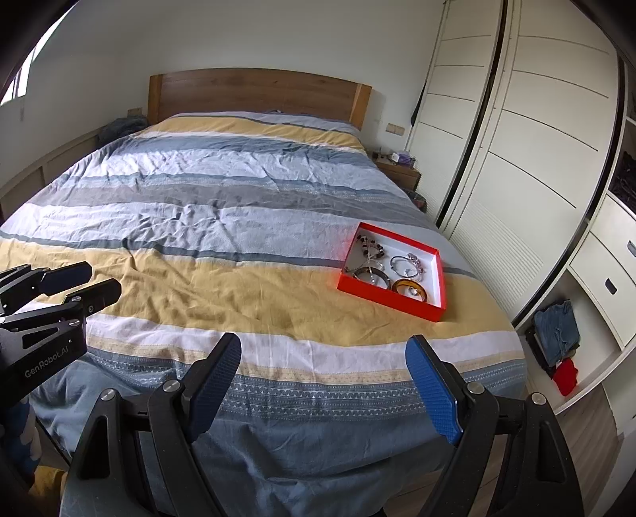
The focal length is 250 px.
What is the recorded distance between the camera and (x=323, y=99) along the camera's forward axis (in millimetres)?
1583

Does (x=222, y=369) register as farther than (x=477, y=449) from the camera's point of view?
Yes

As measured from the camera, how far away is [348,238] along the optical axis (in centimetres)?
56.2

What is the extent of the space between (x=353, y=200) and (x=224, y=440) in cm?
71.9

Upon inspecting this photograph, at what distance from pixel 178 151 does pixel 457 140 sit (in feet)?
5.528

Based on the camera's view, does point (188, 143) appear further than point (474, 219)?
No

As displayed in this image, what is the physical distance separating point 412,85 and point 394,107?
289mm

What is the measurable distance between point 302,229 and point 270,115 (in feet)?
4.450

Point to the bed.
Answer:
(198, 278)

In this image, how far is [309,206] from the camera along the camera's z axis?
2.103 feet

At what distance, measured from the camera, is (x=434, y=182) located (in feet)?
5.338

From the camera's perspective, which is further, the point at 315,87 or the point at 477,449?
the point at 315,87

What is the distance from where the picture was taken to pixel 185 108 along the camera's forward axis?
141.1 centimetres

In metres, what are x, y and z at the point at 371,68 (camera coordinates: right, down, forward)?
(0.388, -1.646, 1.477)

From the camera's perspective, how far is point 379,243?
57.0cm

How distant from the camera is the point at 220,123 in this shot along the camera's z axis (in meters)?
1.263

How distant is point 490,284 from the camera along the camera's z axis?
110.8 cm

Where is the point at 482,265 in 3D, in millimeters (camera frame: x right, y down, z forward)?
(898, -29, 1177)

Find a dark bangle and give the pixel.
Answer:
[369, 275]

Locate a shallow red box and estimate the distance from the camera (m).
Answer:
[381,296], 0.415 m

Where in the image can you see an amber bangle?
(409, 284)
